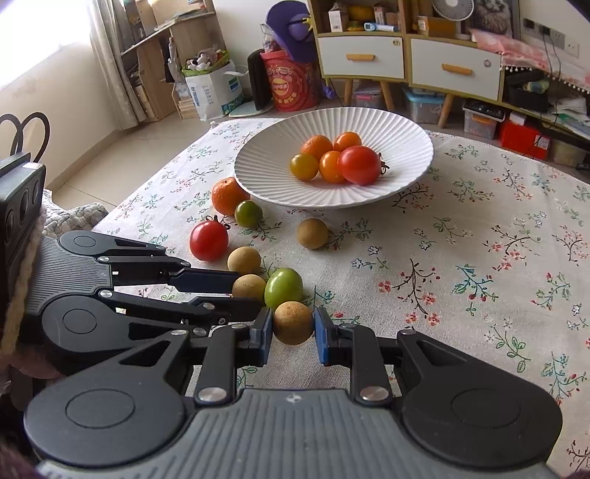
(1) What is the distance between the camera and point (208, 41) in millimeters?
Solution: Approximately 1337 mm
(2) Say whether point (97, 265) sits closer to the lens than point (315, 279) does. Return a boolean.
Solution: True
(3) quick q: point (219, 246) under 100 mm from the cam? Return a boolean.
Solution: False
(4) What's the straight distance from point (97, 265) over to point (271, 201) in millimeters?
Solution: Approximately 138 mm
